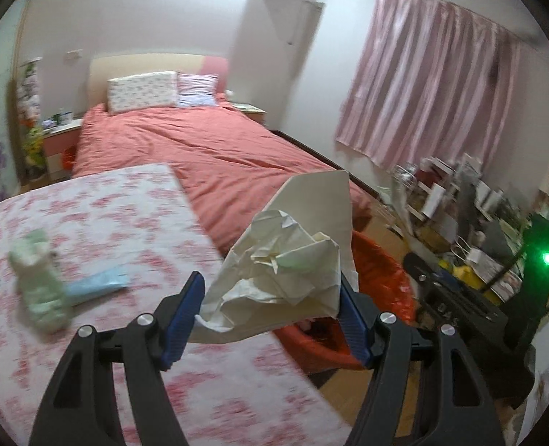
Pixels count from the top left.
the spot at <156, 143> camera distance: 112.1 centimetres
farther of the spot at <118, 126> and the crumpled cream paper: the spot at <118, 126>
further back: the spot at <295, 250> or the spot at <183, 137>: the spot at <183, 137>
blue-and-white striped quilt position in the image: can't see any blue-and-white striped quilt
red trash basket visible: true
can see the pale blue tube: true
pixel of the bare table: no bare table in view
